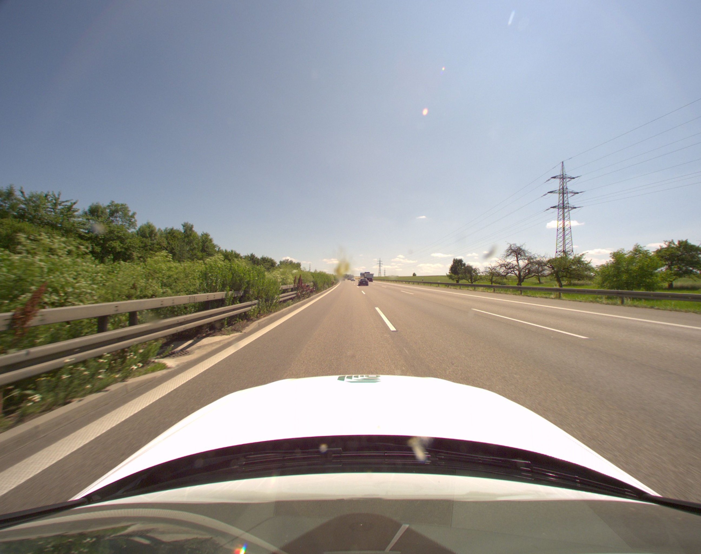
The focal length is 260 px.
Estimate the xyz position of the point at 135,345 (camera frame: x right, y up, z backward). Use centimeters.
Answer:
(-370, -117, -442)

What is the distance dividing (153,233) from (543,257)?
59.4 meters

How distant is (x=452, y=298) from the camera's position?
59.8 ft

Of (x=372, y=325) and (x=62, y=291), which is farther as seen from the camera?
(x=372, y=325)

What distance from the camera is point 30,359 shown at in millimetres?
3041

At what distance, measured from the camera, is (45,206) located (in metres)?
27.9

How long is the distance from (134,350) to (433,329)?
674 cm

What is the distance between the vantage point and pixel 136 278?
5.29 m

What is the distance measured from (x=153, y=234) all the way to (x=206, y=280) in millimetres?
41449

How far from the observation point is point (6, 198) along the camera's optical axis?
2363cm

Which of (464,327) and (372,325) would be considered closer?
(464,327)

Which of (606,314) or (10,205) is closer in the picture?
(606,314)

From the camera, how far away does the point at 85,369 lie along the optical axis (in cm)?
342

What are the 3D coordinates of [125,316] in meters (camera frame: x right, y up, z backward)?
(-4.39, -0.76, -5.00)

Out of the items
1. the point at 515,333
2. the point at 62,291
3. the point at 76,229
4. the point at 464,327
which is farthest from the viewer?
the point at 76,229

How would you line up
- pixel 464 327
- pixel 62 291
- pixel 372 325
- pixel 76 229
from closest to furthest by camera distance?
1. pixel 62 291
2. pixel 464 327
3. pixel 372 325
4. pixel 76 229

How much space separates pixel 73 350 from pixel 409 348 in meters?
5.34

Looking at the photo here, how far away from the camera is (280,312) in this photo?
11.1 meters

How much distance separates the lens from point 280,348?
572cm

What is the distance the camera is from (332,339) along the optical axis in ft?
21.3

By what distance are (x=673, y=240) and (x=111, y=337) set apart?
6729 cm

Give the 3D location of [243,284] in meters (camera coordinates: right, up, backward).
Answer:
(-3.81, -0.30, -8.91)

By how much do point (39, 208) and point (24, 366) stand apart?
3771 centimetres
